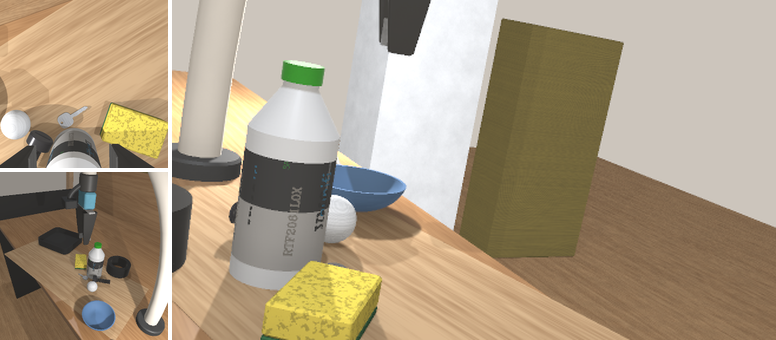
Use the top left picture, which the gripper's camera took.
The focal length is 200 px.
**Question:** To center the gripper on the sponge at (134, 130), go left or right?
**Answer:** right

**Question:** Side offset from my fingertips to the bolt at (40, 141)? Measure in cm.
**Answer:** left 4.4 cm

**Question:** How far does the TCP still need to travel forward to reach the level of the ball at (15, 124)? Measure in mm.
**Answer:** 144 mm

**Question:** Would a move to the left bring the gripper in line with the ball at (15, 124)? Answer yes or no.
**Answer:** yes

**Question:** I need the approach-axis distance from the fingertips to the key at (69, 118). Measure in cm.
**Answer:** 18.1 cm

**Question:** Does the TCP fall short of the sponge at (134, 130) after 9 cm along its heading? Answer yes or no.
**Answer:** yes

